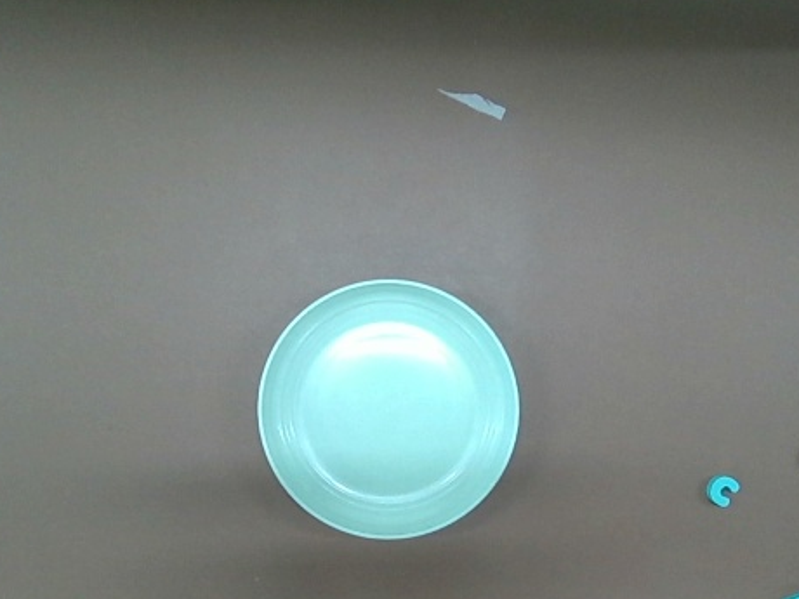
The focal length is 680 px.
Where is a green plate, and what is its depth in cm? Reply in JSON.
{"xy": [389, 410], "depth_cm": 52.8}
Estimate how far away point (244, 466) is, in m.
0.532
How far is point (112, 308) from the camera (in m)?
0.519
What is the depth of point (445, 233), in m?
0.530
